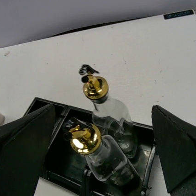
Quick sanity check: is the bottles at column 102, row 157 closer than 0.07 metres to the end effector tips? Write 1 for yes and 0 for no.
0
